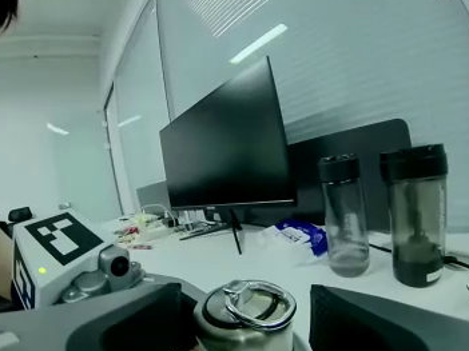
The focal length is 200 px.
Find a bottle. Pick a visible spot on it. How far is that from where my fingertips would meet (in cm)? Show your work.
Where the fingertips would meet: pixel (228, 282), depth ≈ 10.7 cm
Bottle: pixel (338, 171), depth ≈ 28.2 cm
Forward = object depth − fingertip depth = 28.2 − 10.7 = 17.5 cm
Right of the fingertips ≈ 15.2 cm
Down from the fingertips ≈ -7.7 cm
Distance = √(forward² + right² + down²) = √(17.5² + 15.2² + (-7.7)²) = 24.4 cm
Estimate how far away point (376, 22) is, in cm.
34.7
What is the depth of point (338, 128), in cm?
48.9
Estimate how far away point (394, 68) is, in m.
0.355
